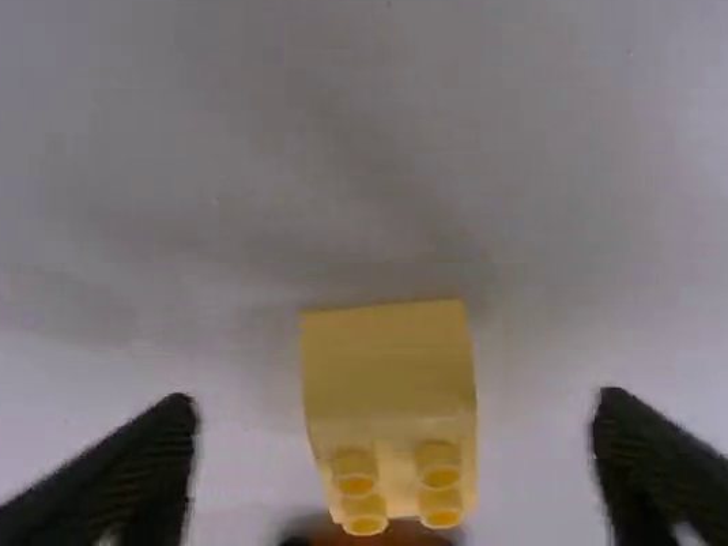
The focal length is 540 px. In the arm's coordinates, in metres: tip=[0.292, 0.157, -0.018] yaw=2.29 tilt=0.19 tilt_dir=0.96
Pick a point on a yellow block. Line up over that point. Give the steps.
Yellow block: at (388, 371)
Spot straight below the gripper: (398, 421)
Gap right in the picture ≈ -0.002 m
Gap up in the picture ≈ 0.007 m
Picture right, in the arm's axes = (cos(yaw), sin(yaw)) = (cos(2.29), sin(2.29)) = (-0.659, 0.752)
Picture up, in the arm's axes = (-sin(yaw), cos(yaw)) = (-0.752, -0.659)
Move = gap right · picture right + gap up · picture up = -0.002 · (-0.659, 0.752) + 0.007 · (-0.752, -0.659) = (-0.004, -0.006) m
Goal = tip + move = (0.292, 0.157) + (-0.004, -0.006) = (0.288, 0.151) m
Distance to move = √((-0.004)² + (-0.006)²) = 0.007 m
Lined up to begin with (within 0.02 m)? 0.007 < 0.02, so yes
